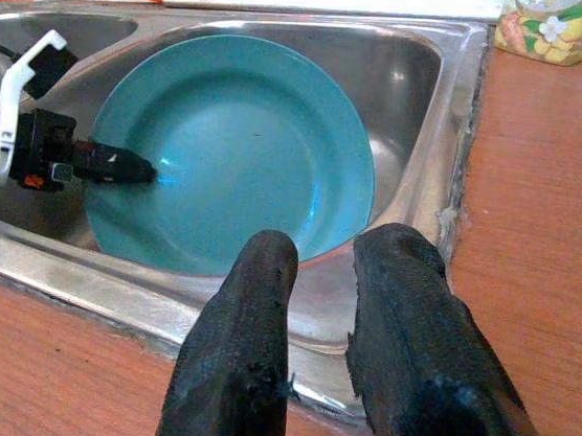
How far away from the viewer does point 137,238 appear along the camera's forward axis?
0.326 meters

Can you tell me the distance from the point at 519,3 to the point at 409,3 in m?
0.140

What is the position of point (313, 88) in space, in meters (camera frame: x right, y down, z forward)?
(0.017, -0.102, 0.326)

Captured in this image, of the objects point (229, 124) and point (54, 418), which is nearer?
point (54, 418)

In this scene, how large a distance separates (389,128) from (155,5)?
1.298 feet

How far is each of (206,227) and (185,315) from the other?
0.548 feet

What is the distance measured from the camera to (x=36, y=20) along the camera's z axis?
0.611 meters

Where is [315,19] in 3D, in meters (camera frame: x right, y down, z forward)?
(0.028, -0.230, 0.477)

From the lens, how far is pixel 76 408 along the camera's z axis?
0.481 ft

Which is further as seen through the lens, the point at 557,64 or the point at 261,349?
the point at 557,64

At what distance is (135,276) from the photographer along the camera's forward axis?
188 mm

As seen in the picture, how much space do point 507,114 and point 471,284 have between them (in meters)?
0.169

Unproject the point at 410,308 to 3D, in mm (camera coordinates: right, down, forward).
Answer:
(19, 15, 69)

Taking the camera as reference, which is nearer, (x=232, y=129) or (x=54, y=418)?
(x=54, y=418)

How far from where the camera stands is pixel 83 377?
6.08 inches

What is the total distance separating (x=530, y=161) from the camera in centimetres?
24.8

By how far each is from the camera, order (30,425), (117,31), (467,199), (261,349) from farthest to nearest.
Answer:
(117,31)
(467,199)
(30,425)
(261,349)

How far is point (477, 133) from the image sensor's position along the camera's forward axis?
27.7cm

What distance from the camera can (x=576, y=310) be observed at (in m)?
0.169

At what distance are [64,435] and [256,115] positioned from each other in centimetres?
26.4

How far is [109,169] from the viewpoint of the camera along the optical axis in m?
0.316

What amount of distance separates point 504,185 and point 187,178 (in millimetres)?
234

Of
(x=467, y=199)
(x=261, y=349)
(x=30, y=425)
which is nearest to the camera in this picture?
(x=261, y=349)
